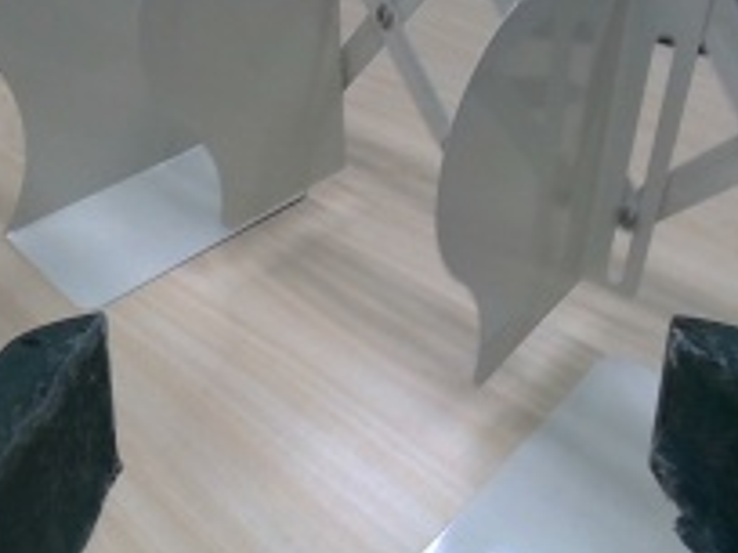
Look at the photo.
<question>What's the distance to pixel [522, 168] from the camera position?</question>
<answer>approximately 9.8 inches</answer>
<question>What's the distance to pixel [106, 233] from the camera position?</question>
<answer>approximately 15.4 inches</answer>
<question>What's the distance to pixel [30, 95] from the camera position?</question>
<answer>approximately 14.2 inches</answer>
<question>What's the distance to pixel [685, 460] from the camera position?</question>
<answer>approximately 3.5 inches</answer>
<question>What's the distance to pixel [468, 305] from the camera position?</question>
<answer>approximately 13.5 inches</answer>
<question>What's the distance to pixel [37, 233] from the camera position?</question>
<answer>approximately 15.4 inches</answer>
